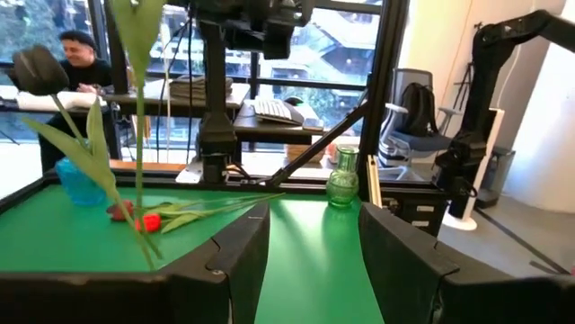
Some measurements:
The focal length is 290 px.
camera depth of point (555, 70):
2515 millimeters
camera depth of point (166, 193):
662 millimeters
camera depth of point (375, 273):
95 millimeters
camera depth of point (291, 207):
650 millimeters
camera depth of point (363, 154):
685 millimeters
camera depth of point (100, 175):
267 millimeters
